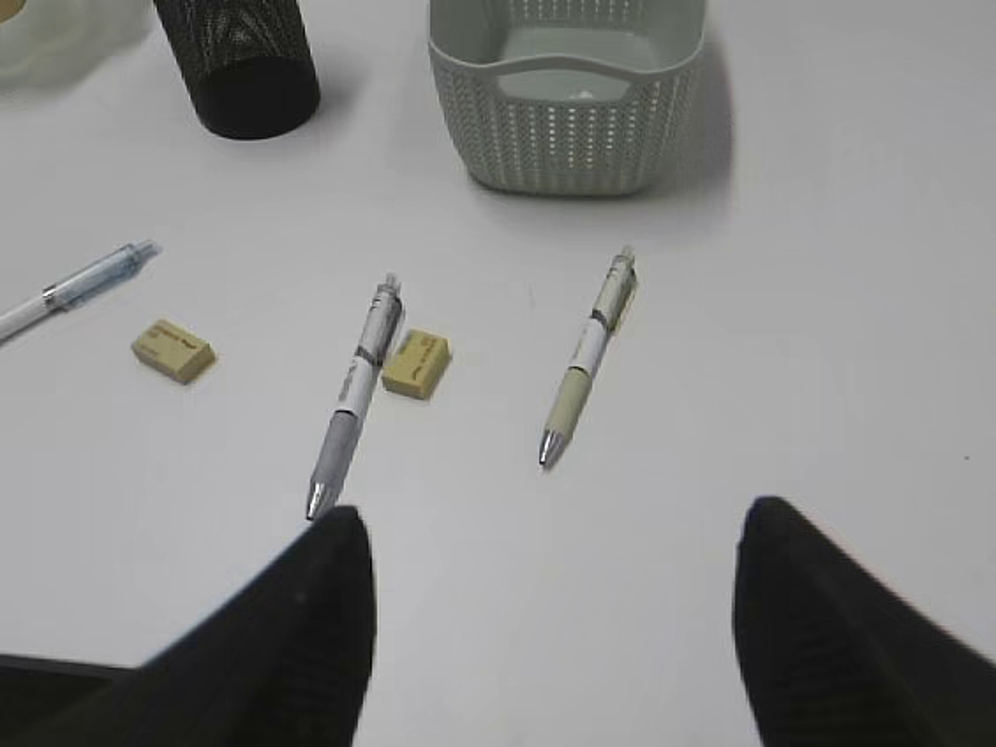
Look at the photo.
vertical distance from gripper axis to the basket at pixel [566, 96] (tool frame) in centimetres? Up: 2.4 centimetres
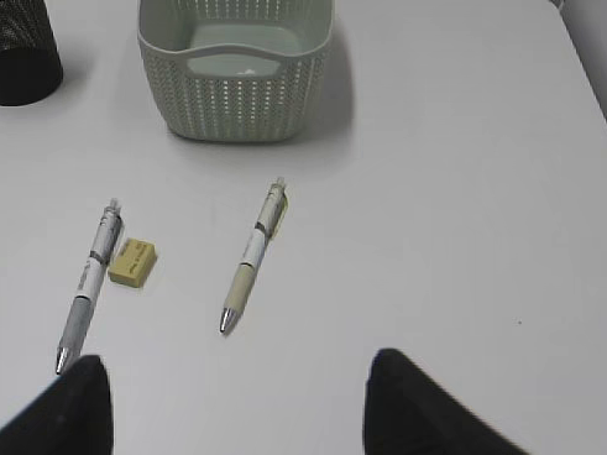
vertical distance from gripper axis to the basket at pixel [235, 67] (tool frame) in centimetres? Up: 2.5 centimetres
